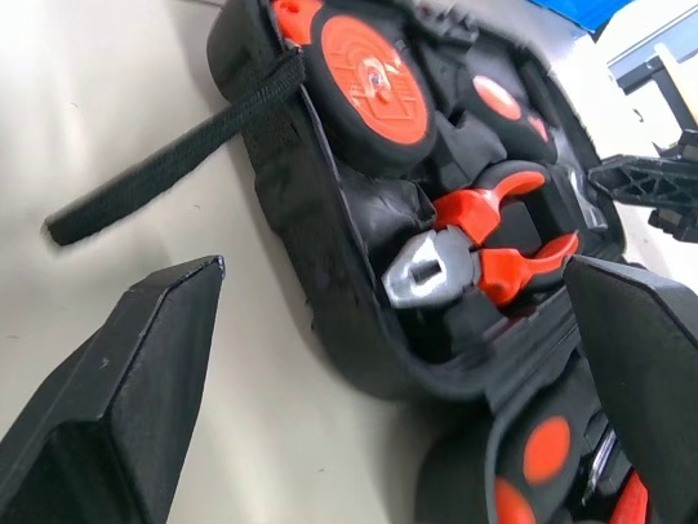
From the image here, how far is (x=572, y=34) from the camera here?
1.995ft

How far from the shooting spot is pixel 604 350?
8.8 cm

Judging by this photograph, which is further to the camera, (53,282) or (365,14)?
(365,14)

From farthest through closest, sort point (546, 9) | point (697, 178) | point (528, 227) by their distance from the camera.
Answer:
1. point (546, 9)
2. point (697, 178)
3. point (528, 227)

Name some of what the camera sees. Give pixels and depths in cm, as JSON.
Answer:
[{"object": "pliers", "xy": [483, 261], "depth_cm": 17.1}]

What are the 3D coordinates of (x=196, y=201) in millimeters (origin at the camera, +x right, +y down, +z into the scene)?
(-38, -15, 128)

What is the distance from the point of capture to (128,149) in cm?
12.1

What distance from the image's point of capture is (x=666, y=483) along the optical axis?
0.233ft

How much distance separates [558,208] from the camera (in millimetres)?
239

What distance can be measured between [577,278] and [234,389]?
0.077 meters

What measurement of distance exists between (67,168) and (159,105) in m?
0.034

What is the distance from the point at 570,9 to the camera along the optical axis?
609mm

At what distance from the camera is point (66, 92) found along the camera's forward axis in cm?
11.7

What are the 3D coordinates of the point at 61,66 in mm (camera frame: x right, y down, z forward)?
(-68, -46, 119)

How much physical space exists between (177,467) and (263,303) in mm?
56

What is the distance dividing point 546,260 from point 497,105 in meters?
0.074

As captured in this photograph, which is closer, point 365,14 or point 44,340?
point 44,340

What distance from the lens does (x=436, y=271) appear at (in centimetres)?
15.0
